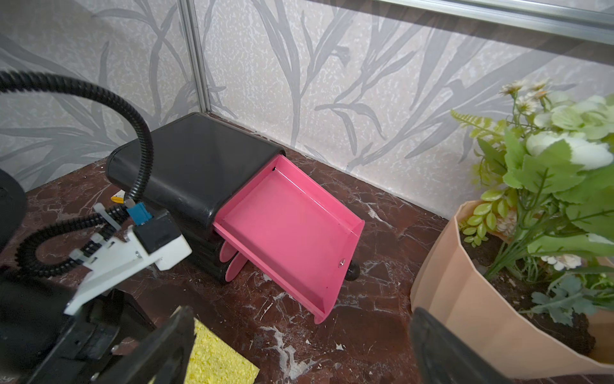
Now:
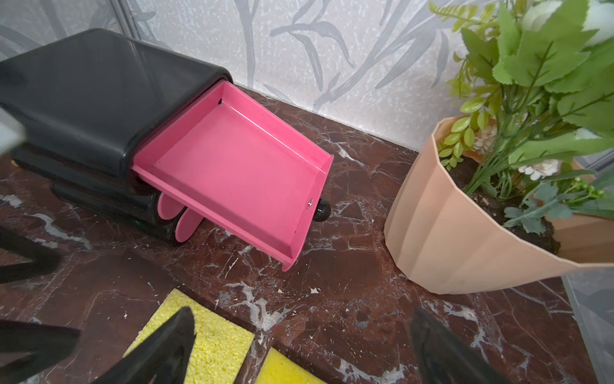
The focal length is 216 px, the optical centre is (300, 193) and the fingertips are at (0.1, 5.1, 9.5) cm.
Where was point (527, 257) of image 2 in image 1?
[547, 349]
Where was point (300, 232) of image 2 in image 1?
[332, 289]
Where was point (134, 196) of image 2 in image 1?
[205, 242]
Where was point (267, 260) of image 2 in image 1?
[297, 309]
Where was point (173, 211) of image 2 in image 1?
[228, 255]
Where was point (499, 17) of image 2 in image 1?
[505, 137]
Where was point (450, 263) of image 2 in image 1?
[473, 344]
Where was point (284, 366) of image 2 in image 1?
out of view
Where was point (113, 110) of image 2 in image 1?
[204, 179]
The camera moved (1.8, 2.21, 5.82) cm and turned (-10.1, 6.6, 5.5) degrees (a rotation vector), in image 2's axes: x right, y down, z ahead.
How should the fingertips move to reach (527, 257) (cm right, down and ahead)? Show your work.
Match in image 1: (547, 349)
Lens distortion: small
Corrected for the turn = (547, 349) rotated by (10.1, -6.6, -5.5) degrees = (488, 266)
Parallax in x = 488 - 527 = -39 px
Pixels from centre = 488 - 300 = 188 px
Depth = (focal length · move right - pixels from centre · move ahead) / parallax = (216 · 1.8 - 188 · 5.82) / (-39) = (388.8 - 1094.16) / (-39) = -705.36 / (-39) = 18.1 cm
Right of the camera ≈ 19.2 cm
Down from the camera ≈ 4.9 cm
From the fingertips = (right, down, depth) - fingertips = (19.2, 4.9, 18.1) - (0.1, 5.1, 9.5) = (19.1, -0.2, 8.6) cm
Between the fingers? no
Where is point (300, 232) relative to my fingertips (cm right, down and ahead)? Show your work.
Match in image 1: (332, 289)
Lens distortion: small
Corrected for the turn = (332, 289) rotated by (10.1, -6.6, -5.5) degrees = (312, 243)
Parallax in x = 312 - 300 = 12 px
Pixels from centre = 312 - 300 = 12 px
Depth = (focal length · move right - pixels from centre · move ahead) / parallax = (216 · 1.8 - 12 · 5.82) / 12 = (388.8 - 69.84) / 12 = 318.96 / 12 = 26.6 cm
Right of the camera ≈ 0.1 cm
Down from the camera ≈ 4.5 cm
From the fingertips = (right, down, depth) - fingertips = (0.1, 4.5, 26.6) - (0.1, 5.1, 9.5) = (0.0, -0.6, 17.1) cm
Between the fingers? no
